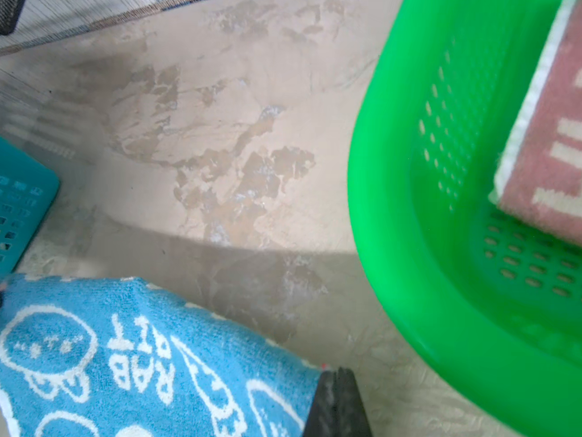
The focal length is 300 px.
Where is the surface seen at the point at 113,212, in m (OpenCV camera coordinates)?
(-0.156, -0.005, 0.299)

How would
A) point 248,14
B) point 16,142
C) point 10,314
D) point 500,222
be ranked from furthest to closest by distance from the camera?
point 16,142 > point 248,14 > point 10,314 > point 500,222

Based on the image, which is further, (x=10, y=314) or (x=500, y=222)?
(x=10, y=314)

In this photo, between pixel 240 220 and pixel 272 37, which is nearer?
pixel 240 220

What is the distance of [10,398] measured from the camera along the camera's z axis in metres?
0.22

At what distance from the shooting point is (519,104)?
0.15 meters

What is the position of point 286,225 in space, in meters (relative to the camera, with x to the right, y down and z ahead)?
(-0.001, 0.004, 0.213)

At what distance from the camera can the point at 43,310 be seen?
21.1cm

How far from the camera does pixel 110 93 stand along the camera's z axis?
1.196ft

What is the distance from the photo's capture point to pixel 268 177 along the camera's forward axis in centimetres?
23.2

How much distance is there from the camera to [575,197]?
11.1 cm

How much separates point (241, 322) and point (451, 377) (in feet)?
0.52

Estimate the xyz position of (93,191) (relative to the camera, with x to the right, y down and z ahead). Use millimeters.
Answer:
(-184, -24, 320)

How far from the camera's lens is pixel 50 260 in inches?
12.46

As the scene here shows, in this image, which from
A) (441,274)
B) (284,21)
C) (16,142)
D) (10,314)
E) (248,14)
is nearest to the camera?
(441,274)

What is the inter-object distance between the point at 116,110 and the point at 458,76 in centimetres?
34.5

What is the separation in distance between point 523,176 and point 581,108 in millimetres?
44

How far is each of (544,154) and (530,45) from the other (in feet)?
0.27

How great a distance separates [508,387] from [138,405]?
0.720 ft

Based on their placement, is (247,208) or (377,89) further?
(247,208)

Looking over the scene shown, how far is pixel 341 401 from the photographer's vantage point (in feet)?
0.25

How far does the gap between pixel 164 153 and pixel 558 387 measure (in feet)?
0.99

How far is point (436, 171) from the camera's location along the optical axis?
0.12 m
